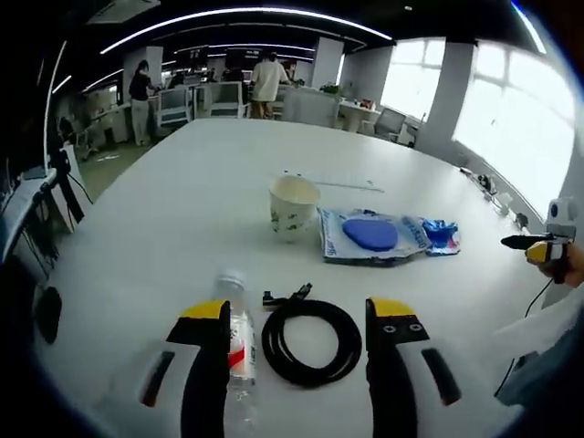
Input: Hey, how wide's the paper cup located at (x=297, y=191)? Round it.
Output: About 6 centimetres
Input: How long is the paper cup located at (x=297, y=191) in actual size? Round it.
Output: About 10 centimetres
